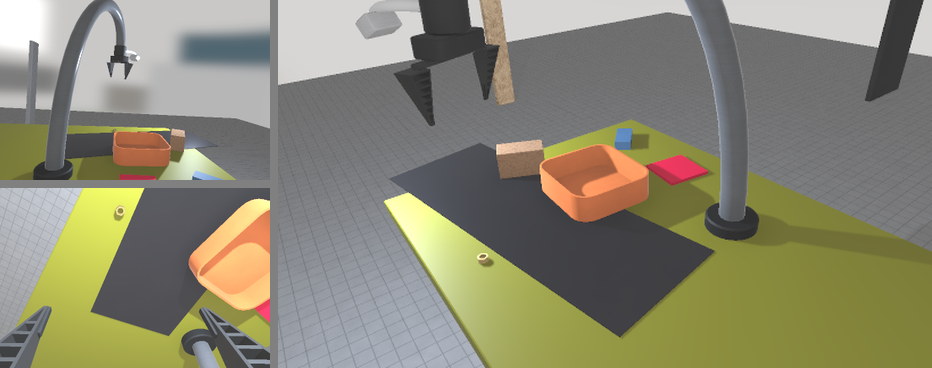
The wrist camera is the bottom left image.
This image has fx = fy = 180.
**How far must the end effector move forward until its tips are level with the bin? A rough figure will do. Write numbers in words.**
Twenty-four centimetres

**In this wrist-cam shot, is the bin on the left or the right side of the fingers?**
Right

**What's the fingertip-to-target distance if the target is the nut? A rough figure will do. Write numbers in words.**
Twenty-five centimetres

